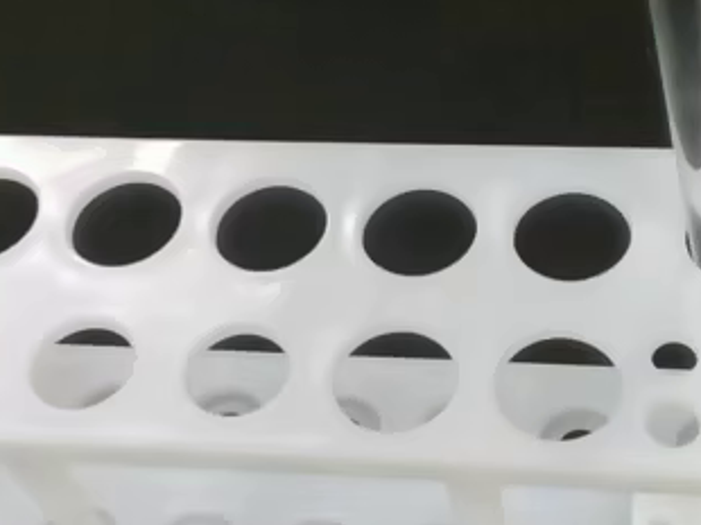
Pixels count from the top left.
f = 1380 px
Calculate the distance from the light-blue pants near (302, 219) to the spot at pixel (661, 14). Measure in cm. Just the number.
not visible

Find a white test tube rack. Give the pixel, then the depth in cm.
(326, 455), 23.0 cm

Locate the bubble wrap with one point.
not found

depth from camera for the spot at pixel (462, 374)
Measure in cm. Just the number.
23.6

